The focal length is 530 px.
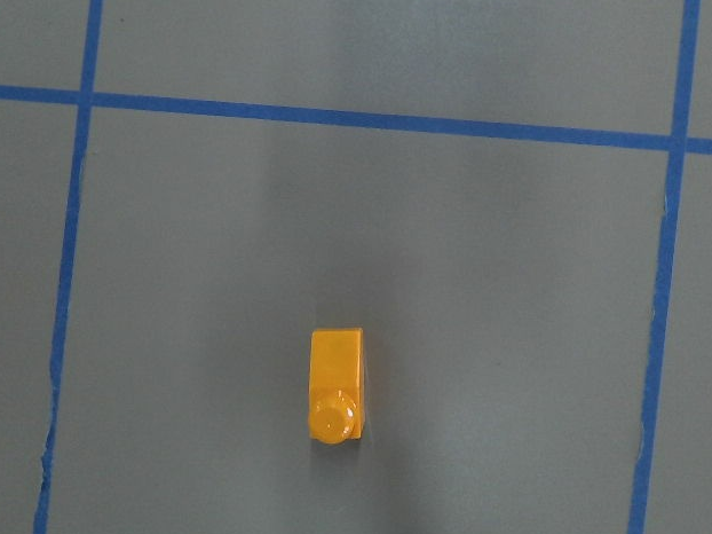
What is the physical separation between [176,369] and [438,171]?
0.225m

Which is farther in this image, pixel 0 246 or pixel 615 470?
pixel 0 246

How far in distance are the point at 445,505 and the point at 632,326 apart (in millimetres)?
169

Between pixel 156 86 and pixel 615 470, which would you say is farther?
pixel 156 86

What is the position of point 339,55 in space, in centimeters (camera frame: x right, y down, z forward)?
(-1.1, -14.4, 35.9)

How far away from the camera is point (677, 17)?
0.341 m

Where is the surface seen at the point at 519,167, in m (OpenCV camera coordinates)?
(0.107, -0.065, 0.349)

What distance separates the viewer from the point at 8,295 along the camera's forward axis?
14.84 inches

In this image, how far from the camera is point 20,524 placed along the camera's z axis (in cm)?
37.5

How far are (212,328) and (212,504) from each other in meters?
0.121

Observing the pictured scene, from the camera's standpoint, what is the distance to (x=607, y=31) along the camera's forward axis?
0.344 metres

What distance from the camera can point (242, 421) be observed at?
0.363 m

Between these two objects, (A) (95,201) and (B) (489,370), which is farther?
(A) (95,201)

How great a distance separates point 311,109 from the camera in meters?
0.360

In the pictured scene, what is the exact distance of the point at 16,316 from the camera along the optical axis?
14.81 inches

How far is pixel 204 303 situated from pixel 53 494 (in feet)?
0.572

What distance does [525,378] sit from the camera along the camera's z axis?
348 mm

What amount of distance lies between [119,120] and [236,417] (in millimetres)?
223

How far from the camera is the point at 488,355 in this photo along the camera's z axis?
350 mm

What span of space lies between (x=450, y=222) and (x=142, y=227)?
0.213m

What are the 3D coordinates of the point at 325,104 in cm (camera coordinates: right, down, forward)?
(-2.1, -11.0, 36.0)
